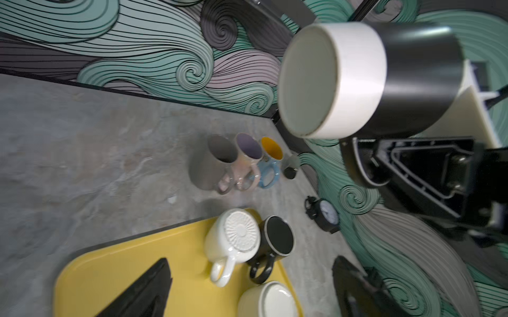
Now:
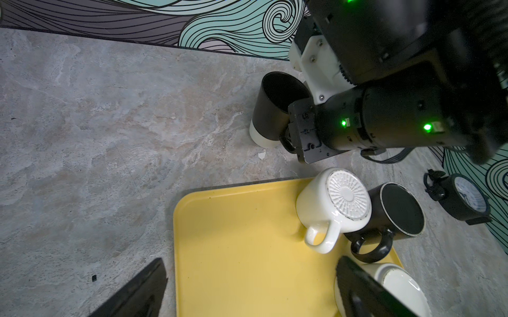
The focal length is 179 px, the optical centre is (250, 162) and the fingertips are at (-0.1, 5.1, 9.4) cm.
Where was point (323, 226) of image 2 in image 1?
[223, 261]
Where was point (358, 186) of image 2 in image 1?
[250, 222]
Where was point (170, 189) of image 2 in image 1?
[53, 254]
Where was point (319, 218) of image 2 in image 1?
[219, 255]
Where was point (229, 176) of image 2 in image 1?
[133, 227]
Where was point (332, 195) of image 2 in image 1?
[229, 234]
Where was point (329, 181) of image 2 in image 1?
[227, 221]
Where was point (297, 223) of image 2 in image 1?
[204, 261]
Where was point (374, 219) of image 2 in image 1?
[261, 247]
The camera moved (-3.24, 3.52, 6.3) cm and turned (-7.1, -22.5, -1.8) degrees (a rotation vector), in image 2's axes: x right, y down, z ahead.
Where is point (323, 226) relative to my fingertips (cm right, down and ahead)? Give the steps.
In image 1: (223, 261)
Lens distortion: small
Without the rotation = (223, 261) rotated by (7.1, 22.5, 1.8) degrees = (291, 235)
Disparity in x = 291 - 323 = -32 px
Pixels from centre = 291 - 250 = 41 px
Depth = (focal length · move right - pixels from centre · move ahead) / disparity = (179 · (-3.24) - 41 · 6.3) / (-32) = (-579.96 - 258.3) / (-32) = -838.26 / (-32) = 26.2 cm
Right of the camera ≈ 10.7 cm
Down from the camera ≈ 8.7 cm
Offset = (right, down, depth) - fingertips = (10.7, 8.7, 26.2) - (-0.1, 5.1, 9.4) = (10.8, 3.6, 16.8) cm
Between the fingers? no
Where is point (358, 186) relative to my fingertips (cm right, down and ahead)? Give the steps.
In image 1: (250, 222)
Lens distortion: small
Without the rotation = (250, 222) rotated by (7.1, 22.5, 1.8) degrees = (321, 203)
Disparity in x = 321 - 358 = -37 px
Pixels from centre = 321 - 250 = 71 px
Depth = (focal length · move right - pixels from centre · move ahead) / disparity = (179 · (-3.24) - 71 · 6.3) / (-37) = (-579.96 - 447.3) / (-37) = -1027.26 / (-37) = 27.8 cm
Right of the camera ≈ 16.8 cm
Down from the camera ≈ 3.5 cm
Offset = (right, down, depth) - fingertips = (16.8, 3.5, 27.8) - (-0.1, 5.1, 9.4) = (16.9, -1.6, 18.4) cm
Between the fingers? no
